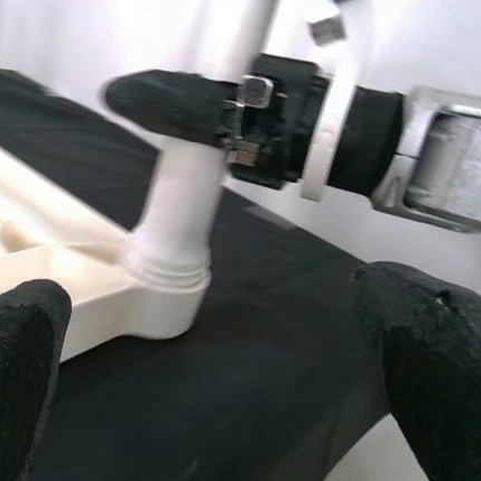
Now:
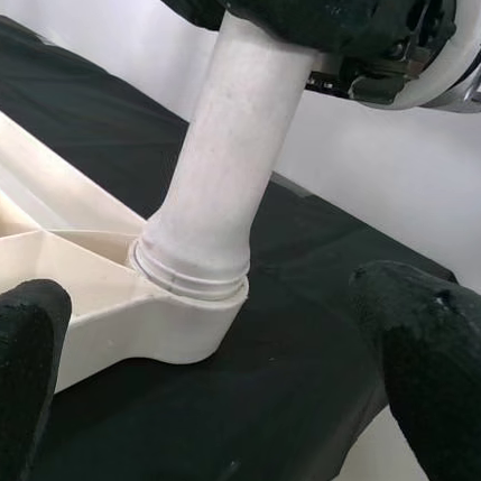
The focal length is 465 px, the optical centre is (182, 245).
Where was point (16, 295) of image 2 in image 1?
on the gripper
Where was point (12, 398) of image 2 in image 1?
on the gripper
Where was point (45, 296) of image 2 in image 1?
on the gripper
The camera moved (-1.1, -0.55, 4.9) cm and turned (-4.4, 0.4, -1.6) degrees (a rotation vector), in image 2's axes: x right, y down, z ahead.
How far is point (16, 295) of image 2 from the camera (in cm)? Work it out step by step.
Match in image 1: it moves with the camera, so can't triangulate
Estimated depth ≈ 8.5 cm
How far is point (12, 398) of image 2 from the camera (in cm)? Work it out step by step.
Match in image 1: it moves with the camera, so can't triangulate
Estimated depth ≈ 7.0 cm
